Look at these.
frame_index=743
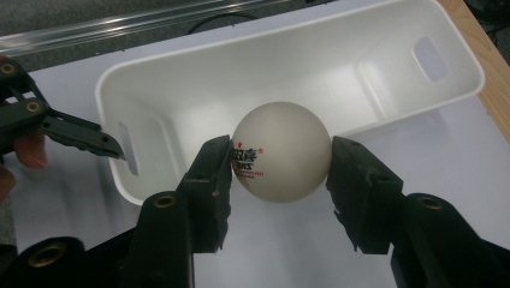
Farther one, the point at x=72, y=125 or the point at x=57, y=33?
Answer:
point at x=57, y=33
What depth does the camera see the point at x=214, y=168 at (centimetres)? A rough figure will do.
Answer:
8
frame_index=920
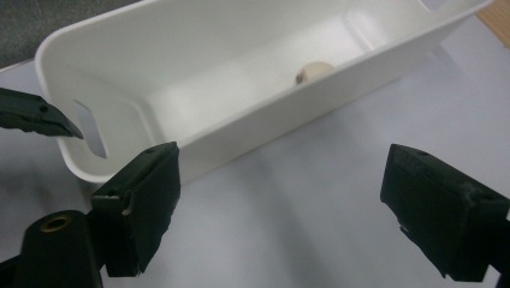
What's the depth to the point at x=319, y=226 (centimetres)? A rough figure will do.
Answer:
21
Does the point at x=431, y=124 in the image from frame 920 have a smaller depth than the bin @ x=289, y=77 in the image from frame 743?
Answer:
yes
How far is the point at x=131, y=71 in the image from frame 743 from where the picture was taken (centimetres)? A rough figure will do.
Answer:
18
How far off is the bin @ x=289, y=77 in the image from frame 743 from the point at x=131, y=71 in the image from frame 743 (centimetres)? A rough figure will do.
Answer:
16
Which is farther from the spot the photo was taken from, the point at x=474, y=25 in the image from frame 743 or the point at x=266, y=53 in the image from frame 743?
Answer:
point at x=474, y=25 in the image from frame 743
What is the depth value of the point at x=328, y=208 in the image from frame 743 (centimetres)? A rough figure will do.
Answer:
26
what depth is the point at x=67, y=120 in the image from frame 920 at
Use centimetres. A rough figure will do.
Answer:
13
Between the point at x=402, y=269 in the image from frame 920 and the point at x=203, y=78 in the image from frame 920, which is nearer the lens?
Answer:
point at x=402, y=269 in the image from frame 920
